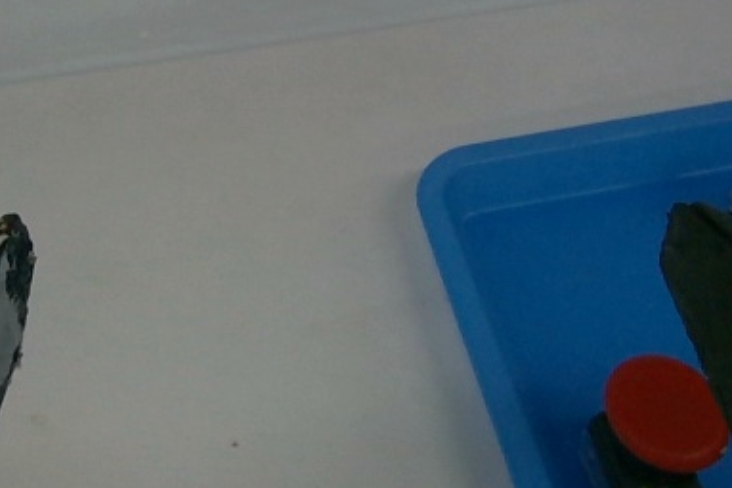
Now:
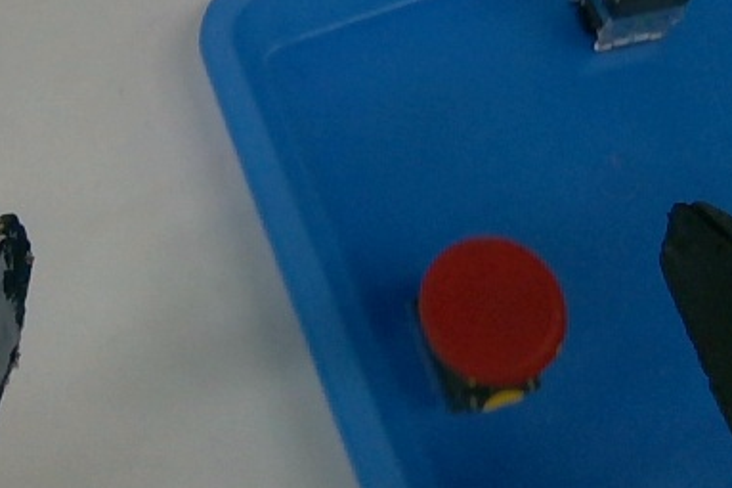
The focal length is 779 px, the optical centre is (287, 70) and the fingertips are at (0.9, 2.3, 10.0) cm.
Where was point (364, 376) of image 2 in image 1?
[549, 471]
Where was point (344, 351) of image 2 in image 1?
[532, 456]
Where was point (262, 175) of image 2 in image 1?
[469, 302]
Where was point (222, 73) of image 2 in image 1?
[434, 225]
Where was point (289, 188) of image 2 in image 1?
[491, 315]
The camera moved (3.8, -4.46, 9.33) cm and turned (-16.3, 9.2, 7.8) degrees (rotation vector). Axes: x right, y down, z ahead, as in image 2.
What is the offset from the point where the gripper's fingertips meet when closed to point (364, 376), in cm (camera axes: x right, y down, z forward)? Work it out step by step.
Match in image 1: (549, 471)
Lens distortion: small
Corrected for the turn = (549, 471) rotated by (16.3, -9.2, -7.8) degrees = (430, 185)
Shift in y = 185 - 376 = -191 px
Pixels from centre = 185 - 70 = 115 px
Depth = (focal length * move down - pixels from centre * move ahead) / shift = (779 * (-4.46) - 115 * 9.33) / (-191) = (-3474.34 - 1072.95) / (-191) = -4547.29 / (-191) = 23.8 cm
Right of the camera = (x - centre x) * depth / focal length = (364 - 287) * 23.8 / 779 = 2.4 cm
Down from the camera = (y - centre y) * depth / focal length = (376 - 70) * 23.8 / 779 = 9.3 cm
Offset = (right, down, depth) - fingertips = (2.4, 9.3, 23.8) - (0.9, 2.3, 10.0) = (1.5, 7.0, 13.8) cm
If I closed now, would that point be between the fingertips? no
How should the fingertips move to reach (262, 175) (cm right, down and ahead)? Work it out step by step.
Match in image 1: (469, 302)
Lens distortion: small
Corrected for the turn = (469, 302) rotated by (16.3, -9.2, -7.8) degrees = (349, 55)
Shift in y = 55 - 175 = -120 px
Pixels from centre = 55 - 70 = -15 px
Depth = (focal length * move down - pixels from centre * move ahead) / shift = (779 * (-4.46) - (-15) * 9.33) / (-120) = (-3474.34 - (-139.95)) / (-120) = -3334.39 / (-120) = 27.8 cm
Right of the camera = (x - centre x) * depth / focal length = (262 - 287) * 27.8 / 779 = -0.9 cm
Down from the camera = (y - centre y) * depth / focal length = (175 - 70) * 27.8 / 779 = 3.7 cm
Offset = (right, down, depth) - fingertips = (-0.9, 3.7, 27.8) - (0.9, 2.3, 10.0) = (-1.8, 1.4, 17.8) cm
If I closed now, would that point be between the fingertips? no
